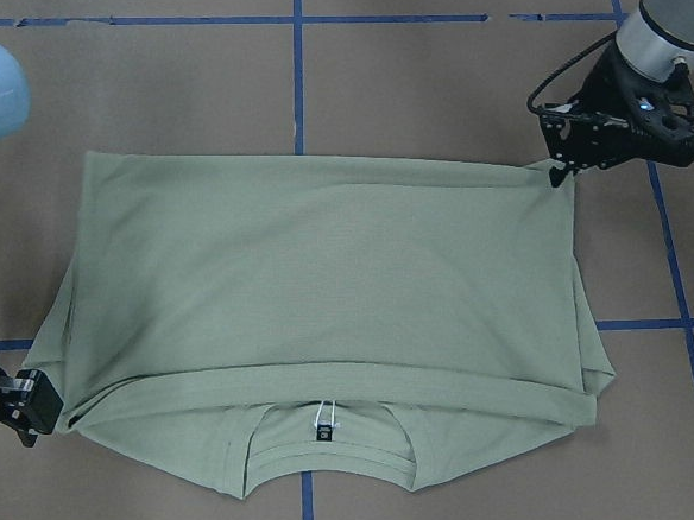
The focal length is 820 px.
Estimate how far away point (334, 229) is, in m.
0.870
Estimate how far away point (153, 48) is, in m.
0.972
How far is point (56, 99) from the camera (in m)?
0.936
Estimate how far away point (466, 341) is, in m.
0.829
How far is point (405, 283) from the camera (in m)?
0.854
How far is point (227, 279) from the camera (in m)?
0.837
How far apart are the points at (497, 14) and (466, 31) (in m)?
0.046
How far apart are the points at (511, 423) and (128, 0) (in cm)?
67.0
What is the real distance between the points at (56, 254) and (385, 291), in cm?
34.5
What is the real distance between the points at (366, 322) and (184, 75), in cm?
37.1
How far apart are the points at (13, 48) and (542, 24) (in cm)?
63.6
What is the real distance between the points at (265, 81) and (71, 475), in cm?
47.6
